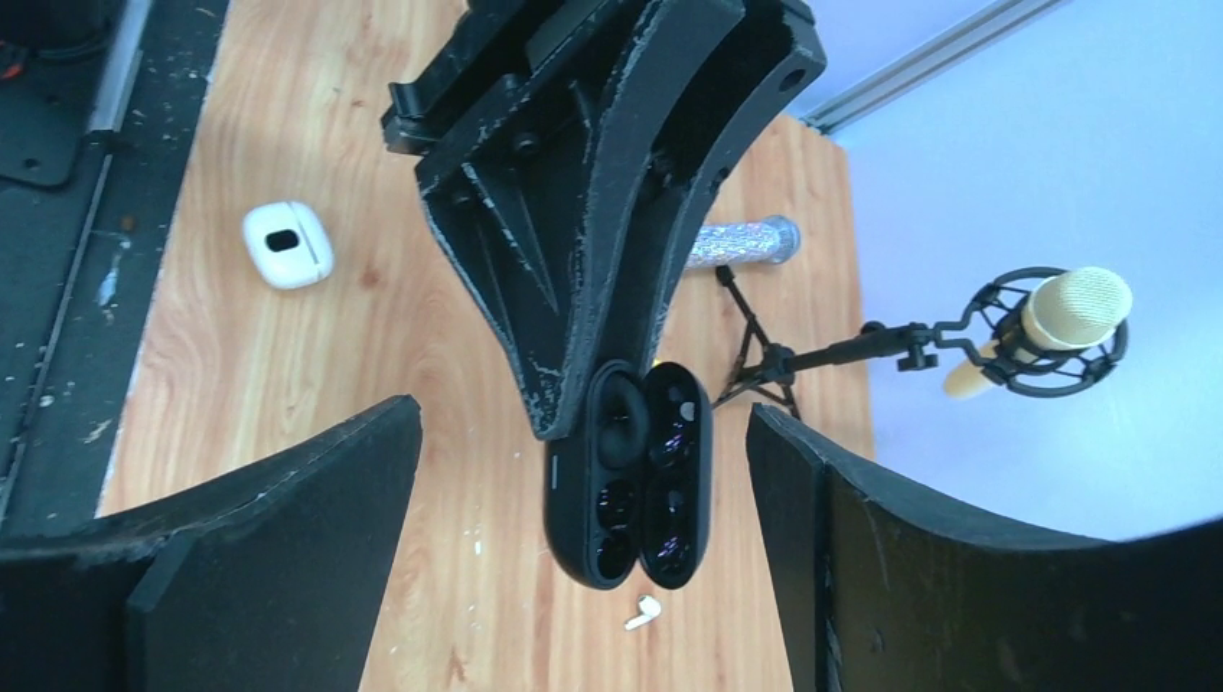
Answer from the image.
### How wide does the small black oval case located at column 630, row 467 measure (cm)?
4.7 cm

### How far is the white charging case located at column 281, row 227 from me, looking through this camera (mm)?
372 mm

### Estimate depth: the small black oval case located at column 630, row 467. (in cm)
18.0 cm

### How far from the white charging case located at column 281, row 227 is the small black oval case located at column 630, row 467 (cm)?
29.8 cm

